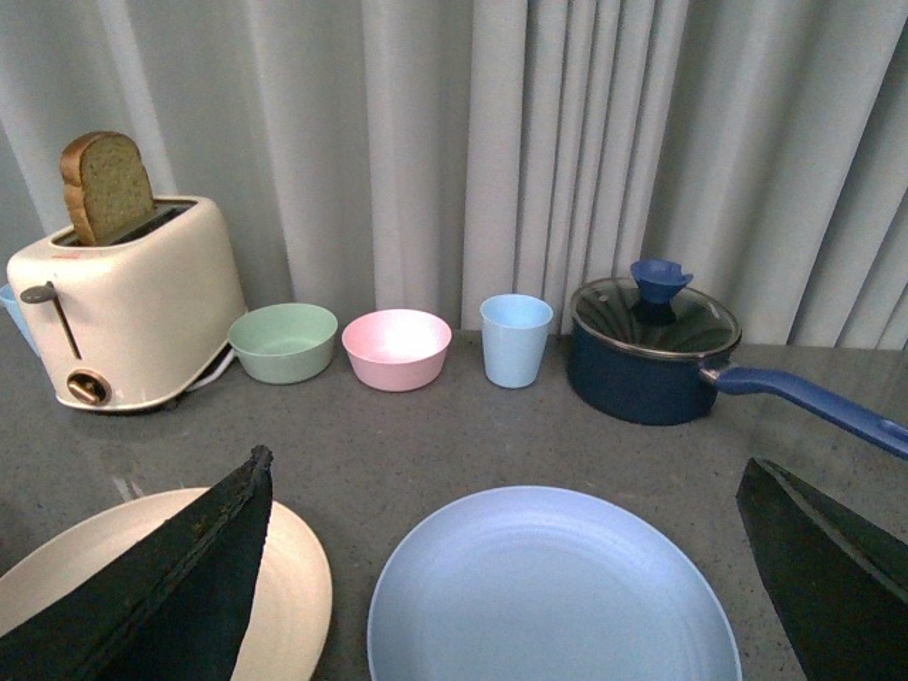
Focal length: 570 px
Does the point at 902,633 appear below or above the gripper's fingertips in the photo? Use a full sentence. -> In the photo, the point at 902,633 is below the gripper's fingertips.
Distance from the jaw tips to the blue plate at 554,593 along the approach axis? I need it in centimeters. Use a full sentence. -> Looking down the gripper's axis, the fingertips are behind the blue plate at 554,593 by 17.4 cm.
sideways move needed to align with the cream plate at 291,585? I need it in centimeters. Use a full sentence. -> The side offset from the fingertips to the cream plate at 291,585 works out to 11.7 cm to the left.
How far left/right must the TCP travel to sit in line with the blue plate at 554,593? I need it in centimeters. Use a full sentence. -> Measured left/right from the fingertips, the blue plate at 554,593 sits 6.0 cm to the right.
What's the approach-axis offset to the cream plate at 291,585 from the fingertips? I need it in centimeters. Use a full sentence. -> Along the tool axis, the cream plate at 291,585 sits beyond the tool tip by 16.8 cm.
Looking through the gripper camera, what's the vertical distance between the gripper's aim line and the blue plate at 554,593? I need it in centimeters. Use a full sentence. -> From the hand camera's perspective, the blue plate at 554,593 is offset from the gripper centerline by 27.0 cm down.
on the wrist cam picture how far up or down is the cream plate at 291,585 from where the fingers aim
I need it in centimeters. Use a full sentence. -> From the hand camera's perspective, the cream plate at 291,585 is offset from the gripper centerline by 25.4 cm down.
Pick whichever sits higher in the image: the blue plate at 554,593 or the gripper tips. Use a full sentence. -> In the image, the gripper tips appear higher than the blue plate at 554,593.
